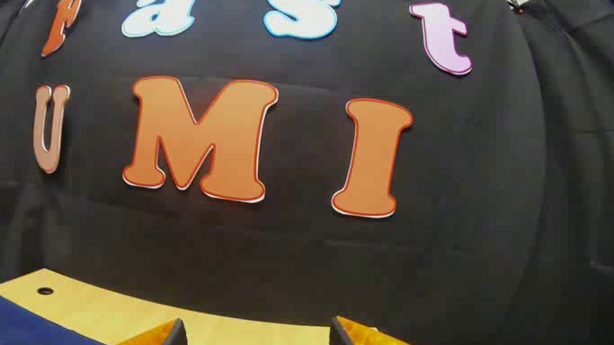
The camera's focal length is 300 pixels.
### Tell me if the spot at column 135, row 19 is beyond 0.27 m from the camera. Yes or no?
yes

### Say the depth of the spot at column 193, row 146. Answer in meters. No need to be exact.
0.62

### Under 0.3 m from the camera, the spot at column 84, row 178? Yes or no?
no

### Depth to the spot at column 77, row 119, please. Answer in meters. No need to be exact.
0.60

